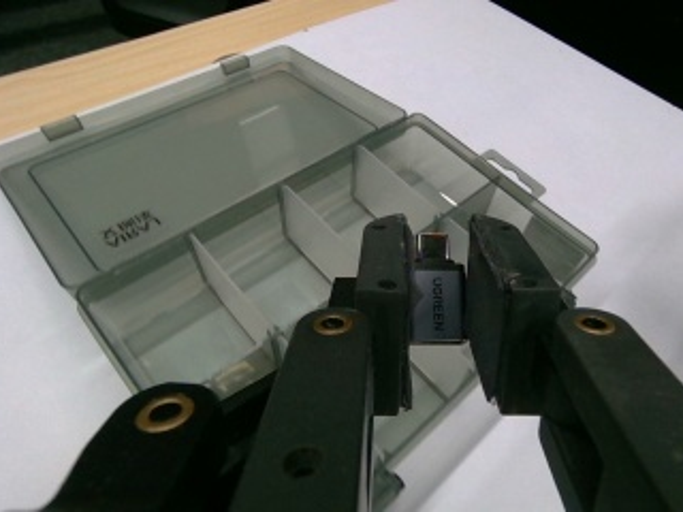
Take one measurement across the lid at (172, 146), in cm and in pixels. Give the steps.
Physical span ≈ 20.7 cm
Edges: (25, 223), (323, 69)
Span in the image = √((323 − 25)² + (223 − 69)²) = 335 px
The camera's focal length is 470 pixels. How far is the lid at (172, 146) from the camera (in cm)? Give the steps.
Distance from the camera = focal length × physical span ÷ span in the image = 470 × 20.7 ÷ 335 = 29.0 cm
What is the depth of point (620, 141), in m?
0.35
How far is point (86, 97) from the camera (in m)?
0.34
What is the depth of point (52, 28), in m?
1.36
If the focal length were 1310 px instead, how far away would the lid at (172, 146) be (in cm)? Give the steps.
Distance from the camera = focal length × physical span ÷ span in the image = 1310 × 20.7 ÷ 335 = 80.9 cm
